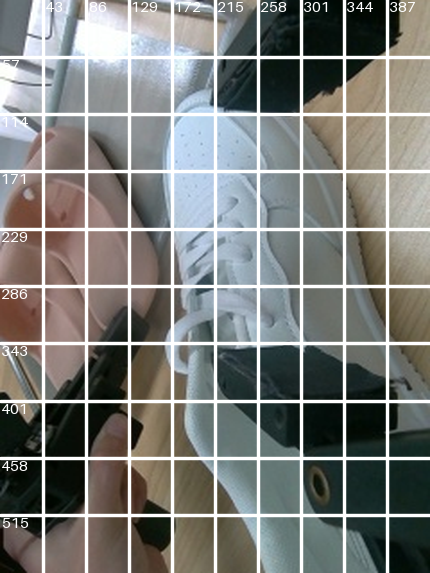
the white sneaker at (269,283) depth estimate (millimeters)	148
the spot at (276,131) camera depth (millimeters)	195
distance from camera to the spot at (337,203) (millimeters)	193
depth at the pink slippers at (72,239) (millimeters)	357
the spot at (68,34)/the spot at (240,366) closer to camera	spot at (240,366)
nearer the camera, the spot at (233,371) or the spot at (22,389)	spot at (233,371)
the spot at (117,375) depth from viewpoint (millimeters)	254
